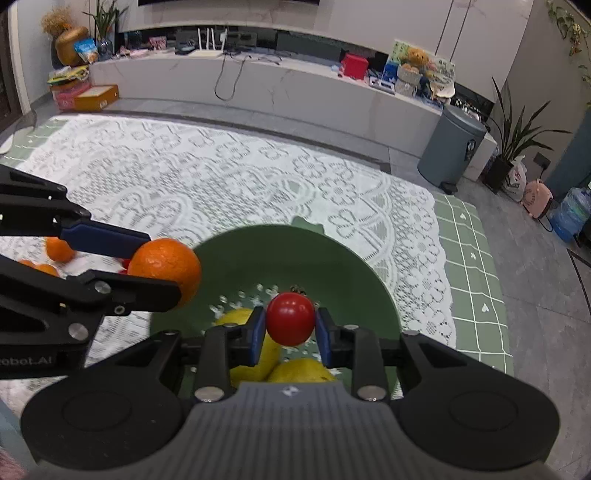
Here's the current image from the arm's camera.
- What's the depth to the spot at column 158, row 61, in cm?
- 127.8 cm
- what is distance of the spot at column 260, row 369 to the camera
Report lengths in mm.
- 200 mm
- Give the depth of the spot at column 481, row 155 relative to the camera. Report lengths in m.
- 1.272 m
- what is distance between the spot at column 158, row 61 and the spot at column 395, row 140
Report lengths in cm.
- 152.5 cm
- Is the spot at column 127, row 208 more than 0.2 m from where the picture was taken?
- yes
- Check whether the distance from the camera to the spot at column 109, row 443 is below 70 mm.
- yes
